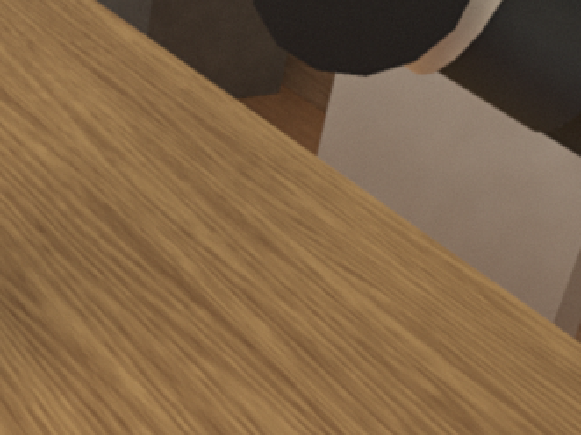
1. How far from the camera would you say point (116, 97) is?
128.7cm
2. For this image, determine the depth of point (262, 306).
96.9cm
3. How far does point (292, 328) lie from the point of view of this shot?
94.8cm
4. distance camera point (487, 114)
215.2cm
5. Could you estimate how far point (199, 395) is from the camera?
84.7cm
